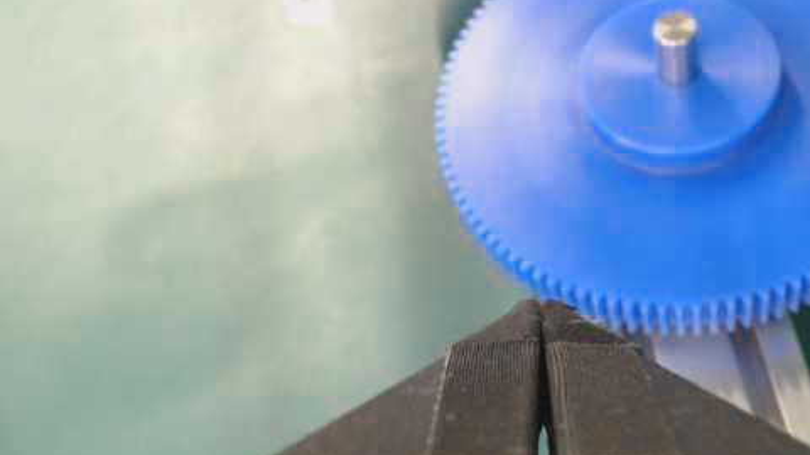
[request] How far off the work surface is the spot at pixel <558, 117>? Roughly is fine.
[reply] Its height is 0.06m.
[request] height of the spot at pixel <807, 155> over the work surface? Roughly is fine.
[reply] It's 0.06m up.
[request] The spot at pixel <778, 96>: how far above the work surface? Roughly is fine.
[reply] Its height is 0.06m.
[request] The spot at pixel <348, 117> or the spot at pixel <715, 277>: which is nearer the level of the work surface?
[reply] It's the spot at pixel <348, 117>.
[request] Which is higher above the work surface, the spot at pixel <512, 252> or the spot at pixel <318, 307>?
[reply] It's the spot at pixel <512, 252>.
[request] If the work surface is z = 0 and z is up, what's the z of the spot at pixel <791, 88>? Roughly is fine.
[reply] It's 0.06m up.
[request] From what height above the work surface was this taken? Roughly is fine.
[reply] It's 0.32m up.
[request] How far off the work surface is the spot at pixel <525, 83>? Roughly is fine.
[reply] It's 0.06m up.
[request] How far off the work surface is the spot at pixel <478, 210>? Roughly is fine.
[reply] It's 0.06m up.
